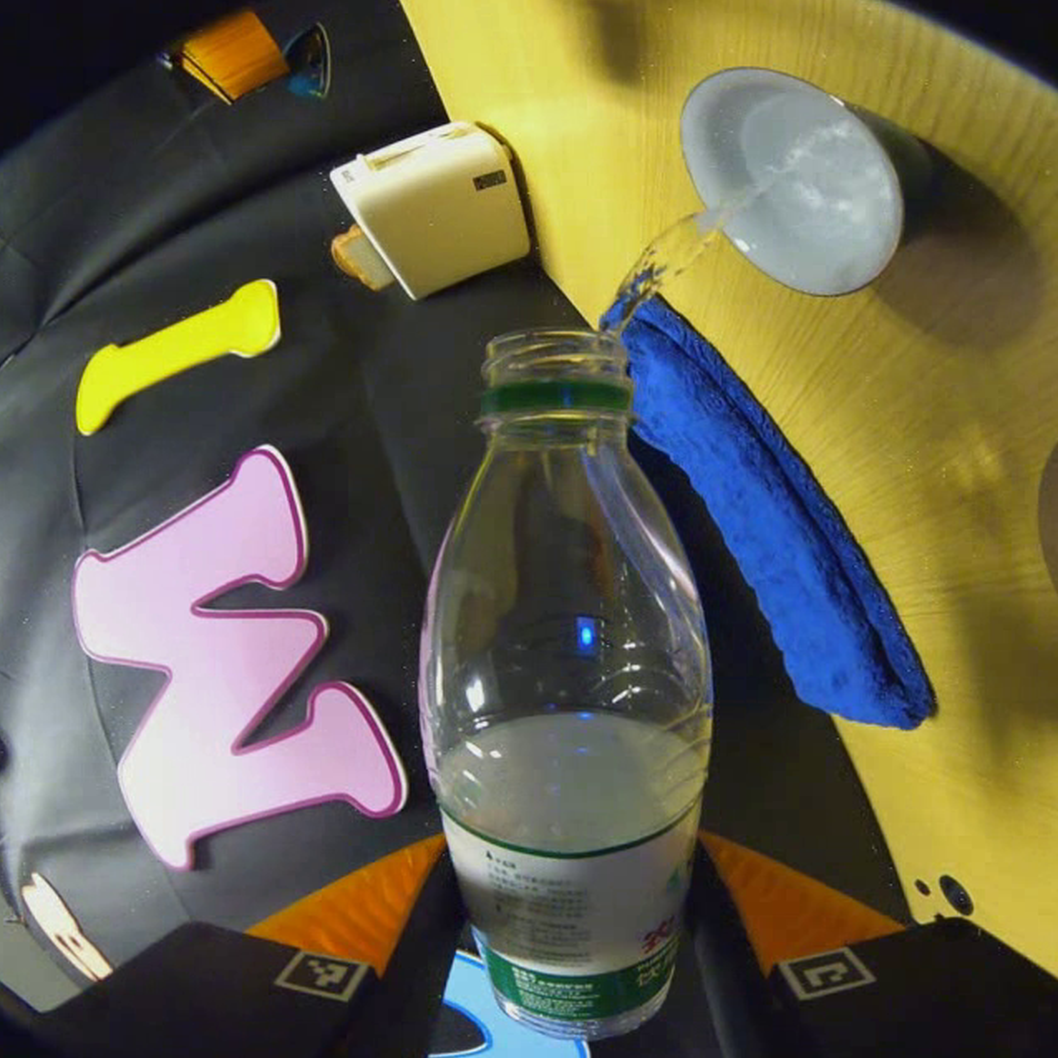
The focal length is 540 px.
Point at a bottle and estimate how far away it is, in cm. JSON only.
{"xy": [564, 682], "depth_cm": 8.8}
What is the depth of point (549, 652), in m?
0.088
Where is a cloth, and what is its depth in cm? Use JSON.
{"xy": [776, 518], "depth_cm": 27.2}
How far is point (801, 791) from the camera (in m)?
0.385
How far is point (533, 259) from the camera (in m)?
0.507
